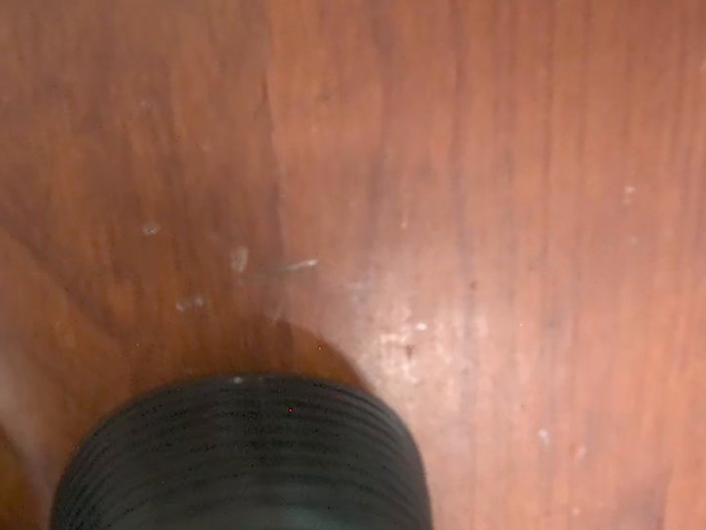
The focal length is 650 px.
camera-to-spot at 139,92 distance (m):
0.089
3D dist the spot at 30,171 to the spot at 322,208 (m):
0.042
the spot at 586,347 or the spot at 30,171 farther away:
spot at 586,347
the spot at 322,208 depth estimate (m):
0.099
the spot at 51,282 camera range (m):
0.090
